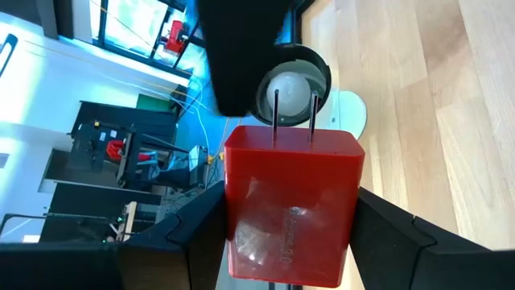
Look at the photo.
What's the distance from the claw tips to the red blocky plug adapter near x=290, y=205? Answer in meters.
0.020 meters
